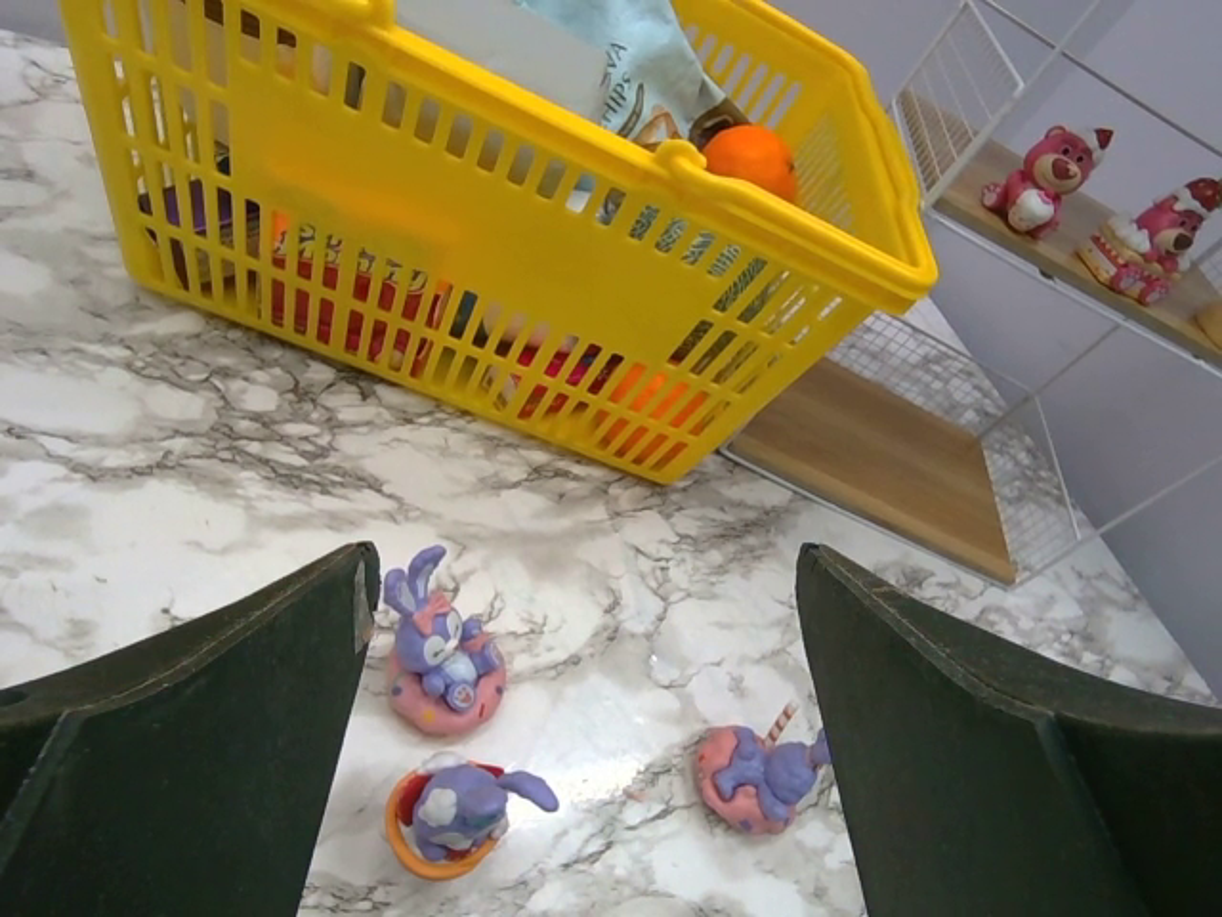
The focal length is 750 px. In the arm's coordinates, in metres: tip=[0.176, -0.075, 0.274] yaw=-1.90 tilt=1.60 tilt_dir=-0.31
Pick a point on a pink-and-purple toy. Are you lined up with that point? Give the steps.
Pink-and-purple toy: pixel (447, 667)
Going straight down, the gripper lands at: (361, 870)
Offset right in the image: about 0.018 m
Offset up in the image: about 0.087 m
Image right, in the arm's axes = (cos(yaw), sin(yaw)) = (cos(-1.90), sin(-1.90)) = (-0.323, -0.946)
Image up, in the arm's axes = (-sin(yaw), cos(yaw)) = (0.946, -0.323)
Move = offset right * image right + offset up * image up = 0.018 * (-0.323, -0.946) + 0.087 * (0.946, -0.323) = (0.076, -0.045) m
Target = tip + move = (0.176, -0.075) + (0.076, -0.045) = (0.252, -0.120) m
Distance to move = sqrt(0.076^2 + (-0.045)^2) = 0.088 m
Lined up (within 0.02 m)? 0.088 >= 0.02, so no
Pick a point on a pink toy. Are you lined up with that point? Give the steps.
Pink toy: pixel (1062, 161)
Going straight down, the gripper lands at: (361, 870)
Offset right in the image: about 0.275 m
Offset up in the image: about 0.335 m
Image right, in the arm's axes = (cos(yaw), sin(yaw)) = (cos(-1.90), sin(-1.90)) = (-0.323, -0.946)
Image up, in the arm's axes = (-sin(yaw), cos(yaw)) = (0.946, -0.323)
Move = offset right * image right + offset up * image up = 0.275 * (-0.323, -0.946) + 0.335 * (0.946, -0.323) = (0.228, -0.368) m
Target = tip + move = (0.176, -0.075) + (0.228, -0.368) = (0.404, -0.443) m
Distance to move = sqrt(0.228^2 + (-0.368)^2) = 0.433 m
Lined up (within 0.02 m)? 0.433 >= 0.02, so no
